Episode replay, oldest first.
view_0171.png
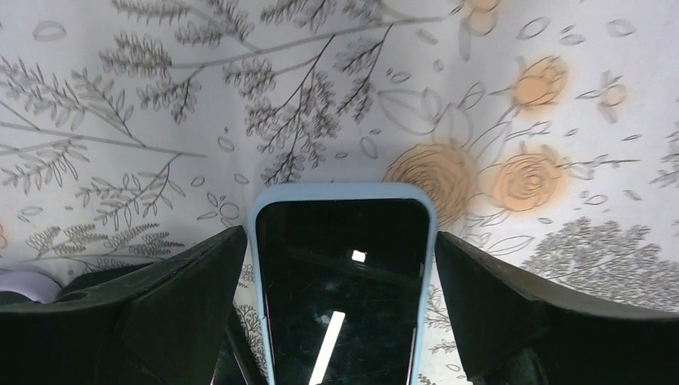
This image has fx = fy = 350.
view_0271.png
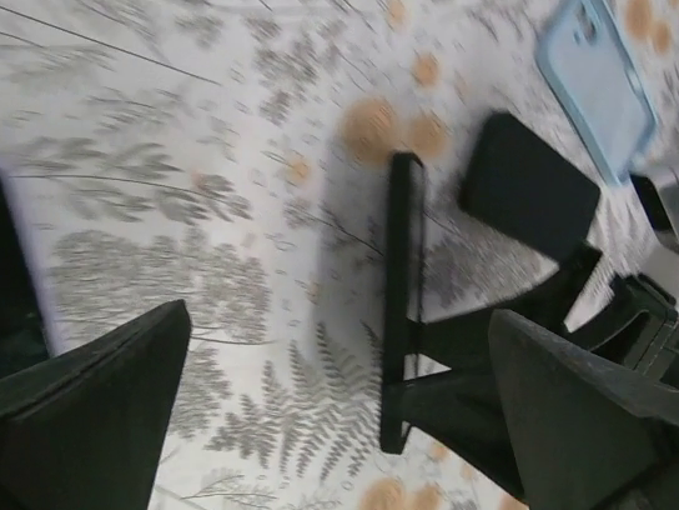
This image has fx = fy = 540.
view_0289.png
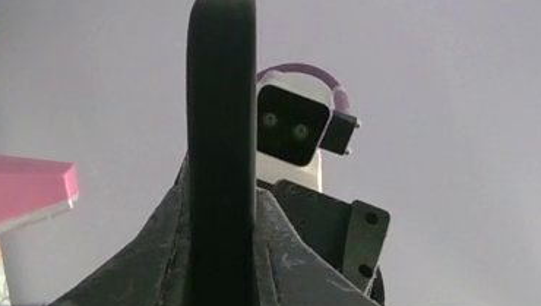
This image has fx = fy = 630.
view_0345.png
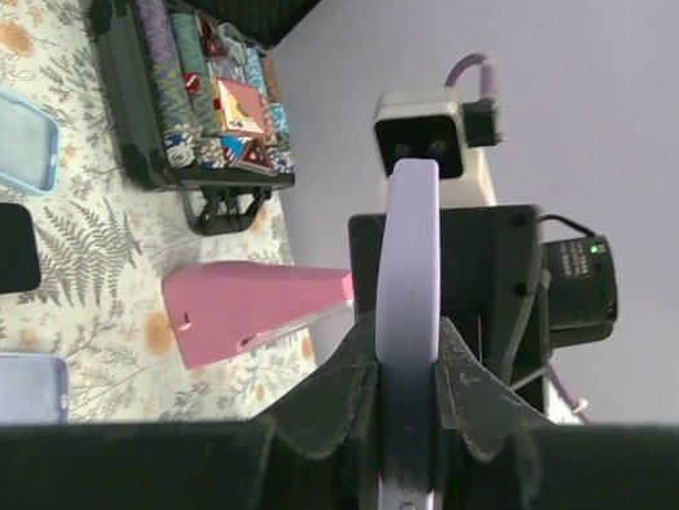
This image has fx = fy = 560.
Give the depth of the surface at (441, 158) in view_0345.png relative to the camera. The surface at (441, 158) in view_0345.png sits about 272mm away.
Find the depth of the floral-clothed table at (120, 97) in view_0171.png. I'd say 128mm.
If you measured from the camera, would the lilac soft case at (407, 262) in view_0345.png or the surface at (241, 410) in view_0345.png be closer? The lilac soft case at (407, 262) in view_0345.png, it seems.
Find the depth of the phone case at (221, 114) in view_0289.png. It's roughly 100mm from the lens.
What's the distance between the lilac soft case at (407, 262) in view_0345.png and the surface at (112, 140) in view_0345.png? Estimated: 564mm.
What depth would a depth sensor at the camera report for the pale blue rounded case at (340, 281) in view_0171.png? Approximately 150mm.
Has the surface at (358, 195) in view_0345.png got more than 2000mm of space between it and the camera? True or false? false
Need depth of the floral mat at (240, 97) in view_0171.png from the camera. The camera is 129mm from the floral mat at (240, 97) in view_0171.png.
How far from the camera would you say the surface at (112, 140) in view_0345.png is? Somewhere near 612mm.
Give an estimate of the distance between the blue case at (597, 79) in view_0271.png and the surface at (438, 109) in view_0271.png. About 165mm, straight-line.
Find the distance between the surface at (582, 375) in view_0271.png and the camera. Its depth is about 94mm.
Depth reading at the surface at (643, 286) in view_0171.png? Looks like 166mm.
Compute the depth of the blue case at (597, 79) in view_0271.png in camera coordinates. Estimated at 408mm.
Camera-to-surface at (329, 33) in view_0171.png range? It's roughly 120mm from the lens.
